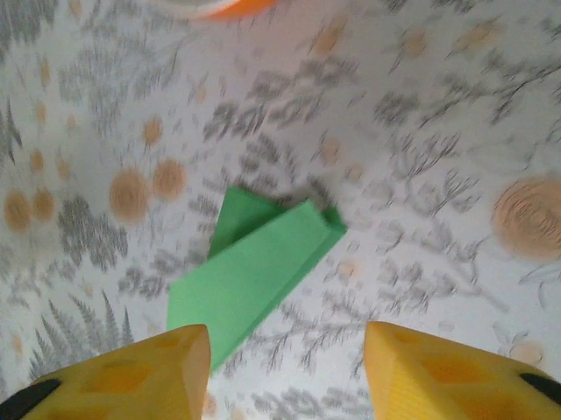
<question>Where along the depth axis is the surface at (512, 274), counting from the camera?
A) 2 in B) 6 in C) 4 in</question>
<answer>B)</answer>
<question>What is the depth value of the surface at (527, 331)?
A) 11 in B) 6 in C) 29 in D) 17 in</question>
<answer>B)</answer>
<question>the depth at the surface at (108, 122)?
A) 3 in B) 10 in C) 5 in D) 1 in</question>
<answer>B)</answer>
